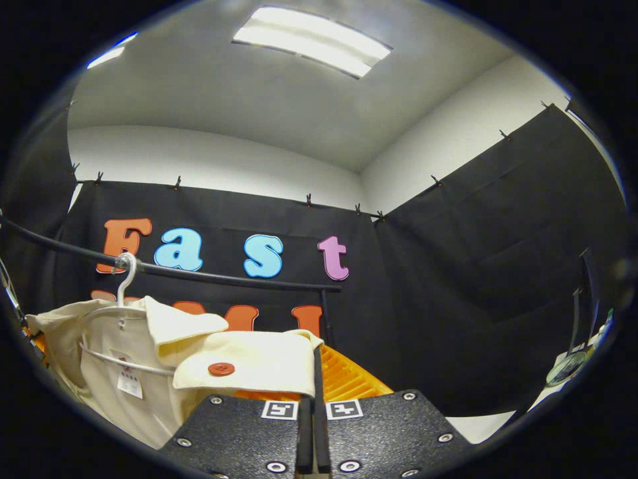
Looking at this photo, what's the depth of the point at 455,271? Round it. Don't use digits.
Three feet
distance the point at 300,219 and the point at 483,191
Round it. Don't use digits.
Four feet
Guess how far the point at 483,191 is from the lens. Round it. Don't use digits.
Three feet
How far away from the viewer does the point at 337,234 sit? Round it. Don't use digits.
Five feet
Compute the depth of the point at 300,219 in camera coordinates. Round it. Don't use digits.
Four feet
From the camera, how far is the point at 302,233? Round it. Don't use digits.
Four feet
